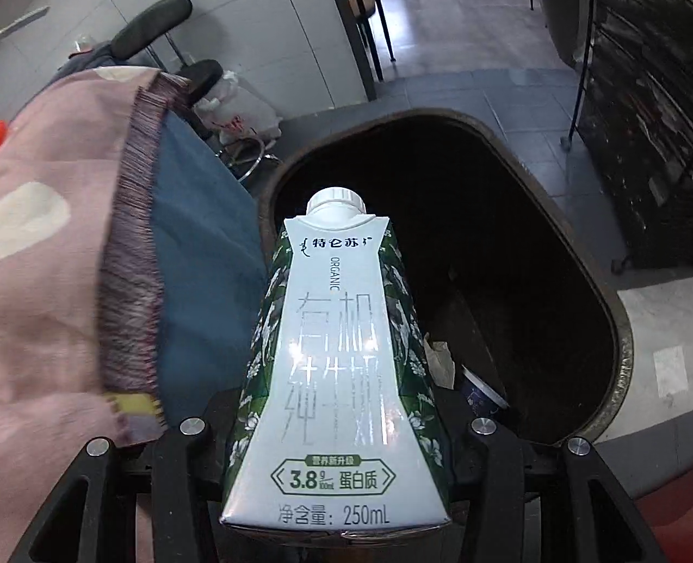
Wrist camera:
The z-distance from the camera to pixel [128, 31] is 0.70 metres.
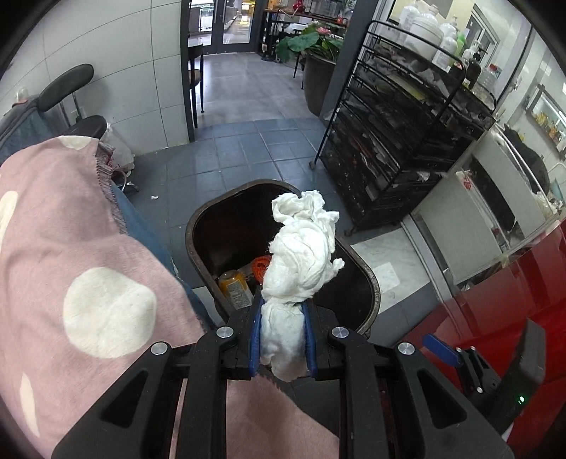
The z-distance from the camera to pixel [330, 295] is 0.43 metres.
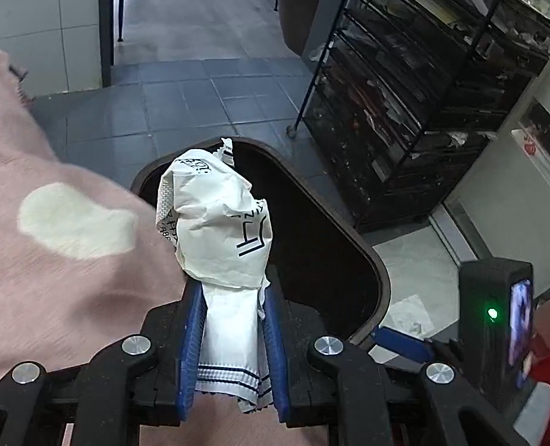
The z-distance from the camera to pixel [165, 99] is 1.28 metres.
